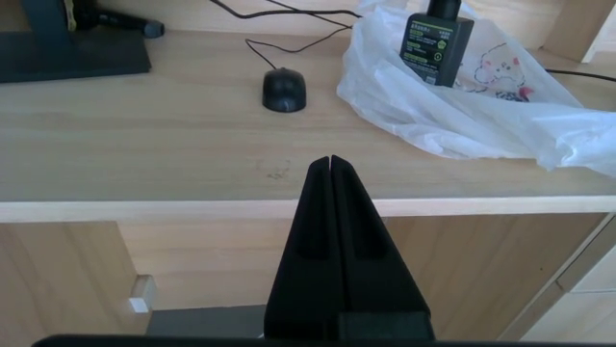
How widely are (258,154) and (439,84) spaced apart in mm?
218

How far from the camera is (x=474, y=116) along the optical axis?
10.77 inches

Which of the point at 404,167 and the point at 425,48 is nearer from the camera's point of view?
the point at 404,167

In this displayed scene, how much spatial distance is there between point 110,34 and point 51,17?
8.9 cm

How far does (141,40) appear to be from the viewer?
472mm

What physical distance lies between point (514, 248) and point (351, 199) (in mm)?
418

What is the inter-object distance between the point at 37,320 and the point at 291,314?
688 millimetres

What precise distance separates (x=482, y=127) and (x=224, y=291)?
931 mm

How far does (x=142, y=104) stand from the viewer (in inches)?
13.16

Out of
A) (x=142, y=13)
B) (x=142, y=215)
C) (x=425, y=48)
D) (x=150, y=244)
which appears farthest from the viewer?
(x=150, y=244)

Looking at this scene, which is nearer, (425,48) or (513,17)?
(425,48)

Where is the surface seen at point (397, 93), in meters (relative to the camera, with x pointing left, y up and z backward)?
(-0.091, 0.085, -0.299)

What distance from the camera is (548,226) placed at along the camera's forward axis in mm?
360

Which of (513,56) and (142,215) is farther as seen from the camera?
(513,56)

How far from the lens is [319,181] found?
3.75 inches

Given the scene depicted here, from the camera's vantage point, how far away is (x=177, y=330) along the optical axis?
38.45 inches

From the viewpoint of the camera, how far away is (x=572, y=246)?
1.116 ft

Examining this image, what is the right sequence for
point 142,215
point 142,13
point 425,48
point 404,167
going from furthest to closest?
1. point 142,13
2. point 425,48
3. point 404,167
4. point 142,215

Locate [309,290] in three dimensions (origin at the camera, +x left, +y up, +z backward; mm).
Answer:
(-1, -23, -67)

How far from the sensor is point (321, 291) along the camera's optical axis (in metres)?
0.07

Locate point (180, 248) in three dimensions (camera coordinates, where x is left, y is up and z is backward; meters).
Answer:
(0.341, -0.183, -0.867)

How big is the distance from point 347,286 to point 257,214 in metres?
0.17

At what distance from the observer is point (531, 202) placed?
0.26 meters
